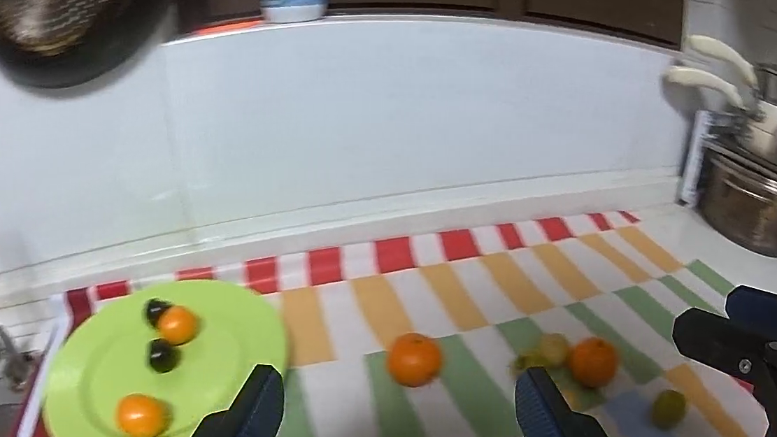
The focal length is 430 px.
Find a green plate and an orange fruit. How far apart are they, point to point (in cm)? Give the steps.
Green plate: pixel (98, 366), depth ≈ 30.2 cm
Orange fruit: pixel (413, 360), depth ≈ 29.9 cm
Offset in the image plane ≈ 27.4 cm
Depth offset = 30.2 - 29.9 = 0.3 cm
Distance = sqrt(offset in the image plane^2 + depth offset^2) = sqrt(27.4^2 + 0.3^2) = 27.4 cm
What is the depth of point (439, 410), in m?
0.290
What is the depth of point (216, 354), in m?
0.327
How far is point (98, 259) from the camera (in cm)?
37.1
